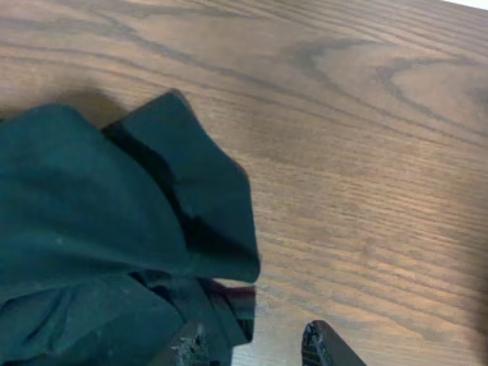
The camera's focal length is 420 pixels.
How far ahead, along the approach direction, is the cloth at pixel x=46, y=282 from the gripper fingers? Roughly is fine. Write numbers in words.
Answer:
eighteen centimetres
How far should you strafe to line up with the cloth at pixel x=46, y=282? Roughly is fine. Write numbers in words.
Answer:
left: sixteen centimetres
